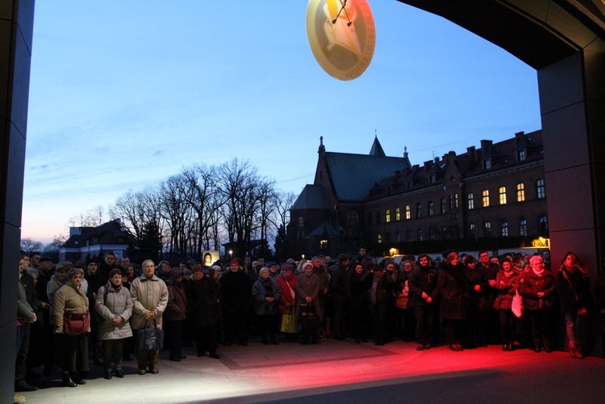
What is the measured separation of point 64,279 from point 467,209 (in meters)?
58.5

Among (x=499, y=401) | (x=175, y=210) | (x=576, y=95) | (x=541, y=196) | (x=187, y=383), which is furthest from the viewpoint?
(x=175, y=210)

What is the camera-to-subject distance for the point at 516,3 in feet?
31.2

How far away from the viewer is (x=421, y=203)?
72438 mm

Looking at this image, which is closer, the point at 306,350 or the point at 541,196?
the point at 306,350

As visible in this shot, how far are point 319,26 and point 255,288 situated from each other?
22.5 feet

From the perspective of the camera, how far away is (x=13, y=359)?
230 inches

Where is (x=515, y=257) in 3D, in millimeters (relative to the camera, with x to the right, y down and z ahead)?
(4563, 1186, 11562)

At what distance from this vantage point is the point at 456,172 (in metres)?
64.9

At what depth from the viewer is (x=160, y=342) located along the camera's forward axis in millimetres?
9406

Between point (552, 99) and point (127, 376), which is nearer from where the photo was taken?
point (127, 376)

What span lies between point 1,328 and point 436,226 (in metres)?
66.0

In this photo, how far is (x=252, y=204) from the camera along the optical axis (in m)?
65.1

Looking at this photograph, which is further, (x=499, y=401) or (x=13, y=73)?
(x=499, y=401)

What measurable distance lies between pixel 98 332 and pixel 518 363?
724 cm

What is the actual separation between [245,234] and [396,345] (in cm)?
5408

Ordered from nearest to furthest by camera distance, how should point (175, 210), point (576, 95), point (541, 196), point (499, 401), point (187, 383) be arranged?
point (499, 401), point (187, 383), point (576, 95), point (541, 196), point (175, 210)

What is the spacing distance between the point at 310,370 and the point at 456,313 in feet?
11.7

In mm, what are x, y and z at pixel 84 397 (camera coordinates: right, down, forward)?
(-3046, 2731, 7520)

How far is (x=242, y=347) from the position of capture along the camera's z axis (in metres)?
12.3

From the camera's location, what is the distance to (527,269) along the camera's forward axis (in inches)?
424

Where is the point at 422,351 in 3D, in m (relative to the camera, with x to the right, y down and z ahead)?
(2.49, 3.10, 11.22)

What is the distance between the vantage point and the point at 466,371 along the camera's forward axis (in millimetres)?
8820
